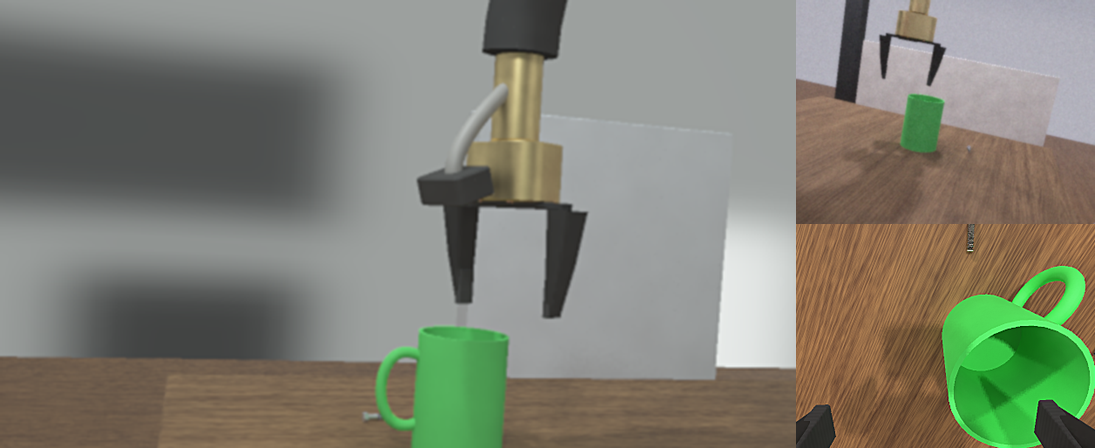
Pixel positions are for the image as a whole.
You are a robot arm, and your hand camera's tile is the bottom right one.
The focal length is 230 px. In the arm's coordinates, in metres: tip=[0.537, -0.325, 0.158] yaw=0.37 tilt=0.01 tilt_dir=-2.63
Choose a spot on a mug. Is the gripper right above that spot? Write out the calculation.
Mug: at (1016, 362)
Going straight down, the gripper lands at: (934, 333)
Error right in the image ≈ 0.080 m
Error up in the image ≈ -0.026 m
Image right, in the arm's axes = (cos(yaw), sin(yaw)) = (cos(0.37), sin(0.37)) = (0.932, 0.362)
Image up, in the arm's axes = (-sin(yaw), cos(yaw)) = (-0.362, 0.932)
Move = error right * image right + error up * image up = 0.080 * (0.932, 0.362) + (-0.026) * (-0.362, 0.932) = (0.084, 0.005) m
New position = tip + move = (0.537, -0.325) + (0.084, 0.005) = (0.621, -0.320) m
Length of the move = sqrt(0.084^2 + 0.005^2) = 0.084 m
Lined up (within 0.02 m)? 0.084 >= 0.02, so no
